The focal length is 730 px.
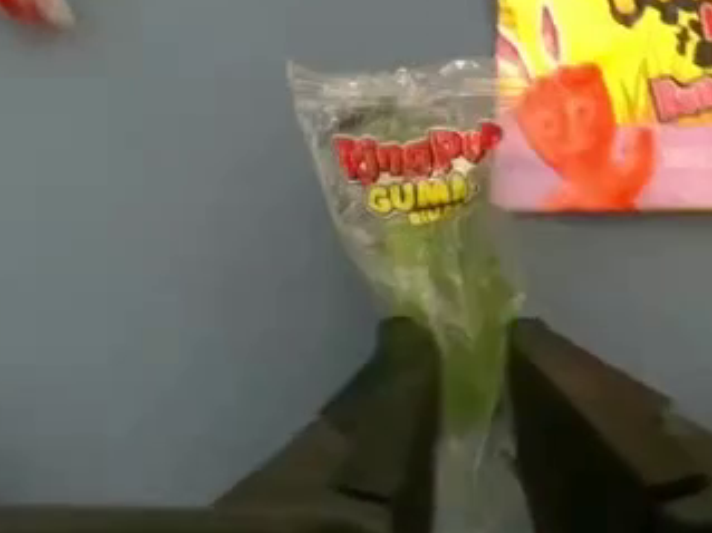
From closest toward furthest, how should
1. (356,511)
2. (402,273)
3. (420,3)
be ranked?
(356,511)
(402,273)
(420,3)

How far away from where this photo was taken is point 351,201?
0.309ft

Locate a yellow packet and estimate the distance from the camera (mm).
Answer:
(704,18), 113 mm

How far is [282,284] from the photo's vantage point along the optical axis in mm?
110

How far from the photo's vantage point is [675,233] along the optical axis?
0.117m

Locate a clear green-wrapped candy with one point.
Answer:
(420, 210)

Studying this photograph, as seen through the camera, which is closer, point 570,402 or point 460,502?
point 570,402

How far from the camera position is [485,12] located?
0.385ft

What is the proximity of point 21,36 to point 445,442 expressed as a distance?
86 mm

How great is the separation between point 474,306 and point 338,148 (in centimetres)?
2.8

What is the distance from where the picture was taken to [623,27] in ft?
0.375

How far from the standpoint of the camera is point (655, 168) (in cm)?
11.4

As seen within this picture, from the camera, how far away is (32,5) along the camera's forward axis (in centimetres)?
10.7

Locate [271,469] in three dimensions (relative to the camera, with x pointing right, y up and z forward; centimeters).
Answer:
(-0.7, -1.8, 6.5)

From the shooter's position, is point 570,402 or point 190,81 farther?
point 190,81

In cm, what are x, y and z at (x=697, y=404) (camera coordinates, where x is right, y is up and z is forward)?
(5.6, -2.2, 11.5)

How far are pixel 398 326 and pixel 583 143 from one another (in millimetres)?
45

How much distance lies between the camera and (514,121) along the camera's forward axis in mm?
115

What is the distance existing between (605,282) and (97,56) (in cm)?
8.7
